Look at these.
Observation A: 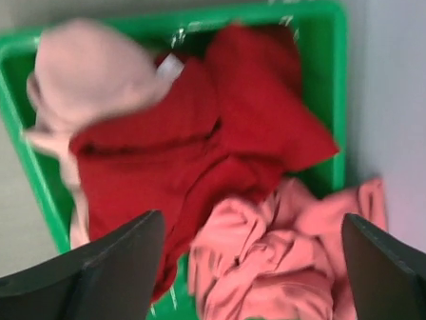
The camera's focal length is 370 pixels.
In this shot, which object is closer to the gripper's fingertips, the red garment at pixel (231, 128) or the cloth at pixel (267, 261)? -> The red garment.
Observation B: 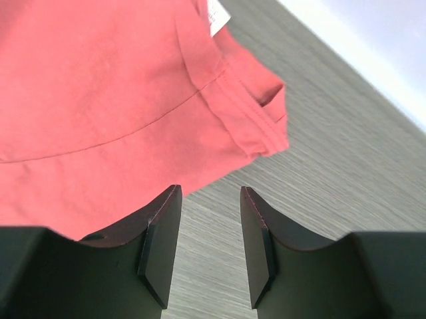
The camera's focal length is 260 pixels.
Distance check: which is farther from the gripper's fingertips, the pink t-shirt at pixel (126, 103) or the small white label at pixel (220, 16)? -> The small white label.
